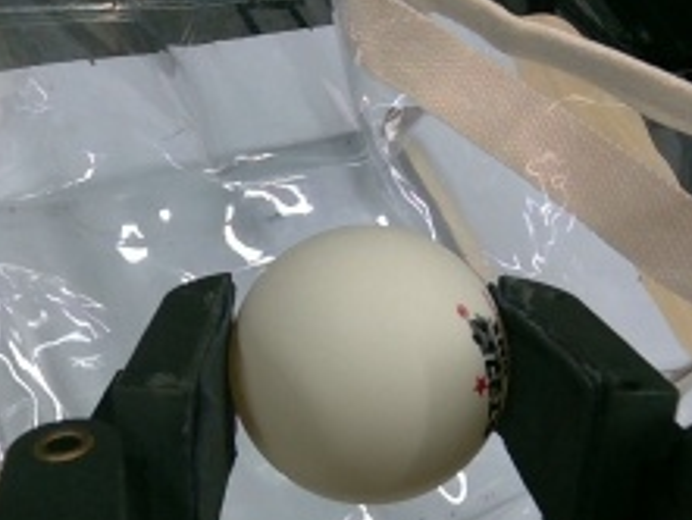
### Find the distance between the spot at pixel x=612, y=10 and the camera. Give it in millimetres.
1493 millimetres or so.

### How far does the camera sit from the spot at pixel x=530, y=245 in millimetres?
Its depth is about 371 millimetres.

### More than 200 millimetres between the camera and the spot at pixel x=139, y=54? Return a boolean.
true

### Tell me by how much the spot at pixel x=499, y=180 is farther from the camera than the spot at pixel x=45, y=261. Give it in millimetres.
By about 96 millimetres.

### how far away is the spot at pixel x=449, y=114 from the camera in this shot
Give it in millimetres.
Approximately 233 millimetres.

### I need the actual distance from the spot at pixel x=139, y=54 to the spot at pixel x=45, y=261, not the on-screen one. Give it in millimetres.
About 125 millimetres, straight-line.

